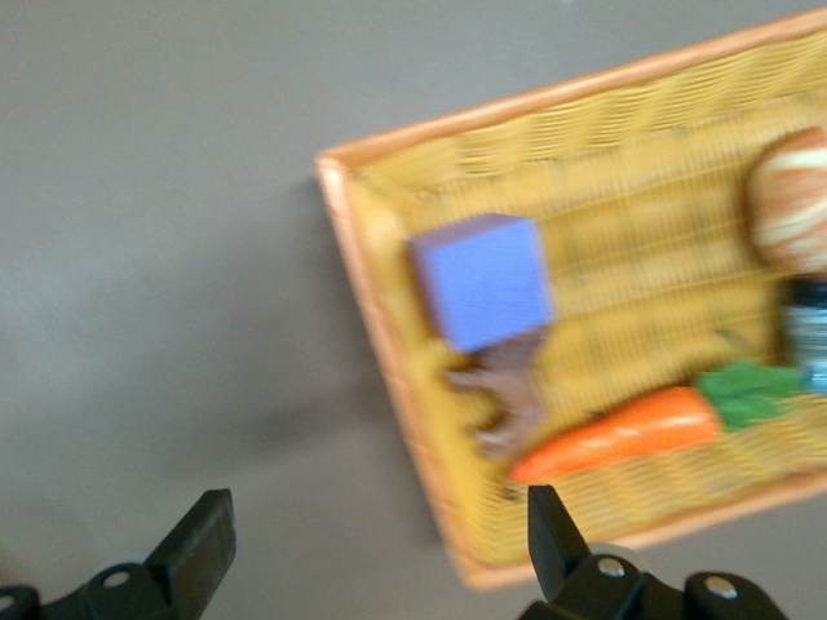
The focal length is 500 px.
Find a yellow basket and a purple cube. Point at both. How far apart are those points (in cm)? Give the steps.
Yellow basket: pixel (629, 158), depth ≈ 33.4 cm
Purple cube: pixel (481, 265), depth ≈ 27.6 cm
Difference in the image plane ≈ 13.3 cm
Depth difference = 33.4 - 27.6 = 5.8 cm
Distance = sqrt(difference in the image plane^2 + depth difference^2) = sqrt(13.3^2 + 5.8^2) = 14.5 cm
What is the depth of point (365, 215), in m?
0.284
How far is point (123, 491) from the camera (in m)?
0.355
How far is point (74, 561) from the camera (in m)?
0.362
